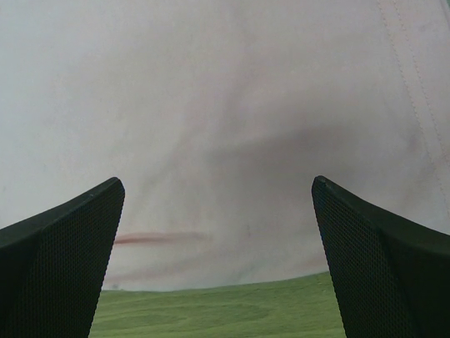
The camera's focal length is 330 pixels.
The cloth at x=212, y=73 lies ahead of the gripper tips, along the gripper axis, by 0.076 m.
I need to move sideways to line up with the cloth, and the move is 0.003 m left.
